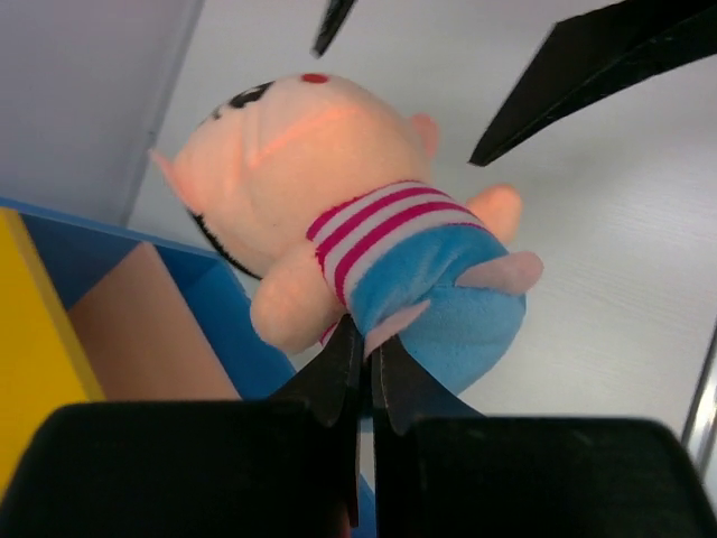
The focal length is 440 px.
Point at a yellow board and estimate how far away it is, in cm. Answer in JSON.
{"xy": [46, 372], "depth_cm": 27.1}
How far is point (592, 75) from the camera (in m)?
0.170
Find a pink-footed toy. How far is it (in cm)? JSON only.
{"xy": [303, 178], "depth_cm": 15.8}
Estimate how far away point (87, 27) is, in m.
0.519
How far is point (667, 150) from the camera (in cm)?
43.1
